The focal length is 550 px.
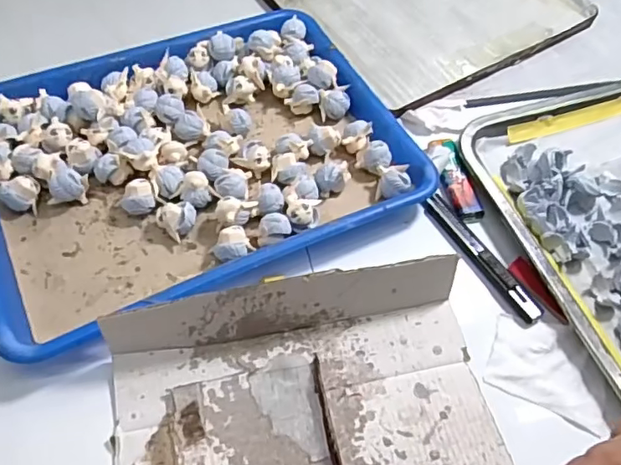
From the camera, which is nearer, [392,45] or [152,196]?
[152,196]

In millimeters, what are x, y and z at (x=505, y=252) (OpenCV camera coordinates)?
(151, 15, 430)

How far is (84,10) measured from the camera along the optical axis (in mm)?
534

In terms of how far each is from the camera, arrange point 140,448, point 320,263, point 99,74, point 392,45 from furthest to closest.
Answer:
point 392,45 → point 99,74 → point 320,263 → point 140,448

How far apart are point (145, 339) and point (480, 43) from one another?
0.425 m

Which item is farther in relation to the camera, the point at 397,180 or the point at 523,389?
the point at 397,180

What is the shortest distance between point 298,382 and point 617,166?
336 millimetres

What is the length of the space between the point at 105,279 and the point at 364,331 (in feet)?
0.601

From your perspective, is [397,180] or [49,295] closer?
[49,295]

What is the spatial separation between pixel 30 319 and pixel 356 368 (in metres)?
0.216

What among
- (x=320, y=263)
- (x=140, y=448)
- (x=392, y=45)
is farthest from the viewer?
(x=392, y=45)

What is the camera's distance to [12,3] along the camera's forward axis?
0.524 meters

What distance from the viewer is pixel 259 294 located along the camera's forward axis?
1.116 feet

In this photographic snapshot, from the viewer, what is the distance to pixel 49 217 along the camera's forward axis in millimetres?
402

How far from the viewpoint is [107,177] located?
0.408 meters

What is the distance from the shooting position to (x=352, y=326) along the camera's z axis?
0.381 m

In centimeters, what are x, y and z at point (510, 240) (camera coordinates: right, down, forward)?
(15.4, 0.6, 42.7)

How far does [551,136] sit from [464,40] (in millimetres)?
141

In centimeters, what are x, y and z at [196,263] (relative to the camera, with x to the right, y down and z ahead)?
(-8.2, 2.2, 39.4)

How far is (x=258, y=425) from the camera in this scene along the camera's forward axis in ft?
1.109

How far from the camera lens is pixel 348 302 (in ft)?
1.206

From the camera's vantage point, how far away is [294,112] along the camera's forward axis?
1.566 feet

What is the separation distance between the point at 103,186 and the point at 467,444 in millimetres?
317
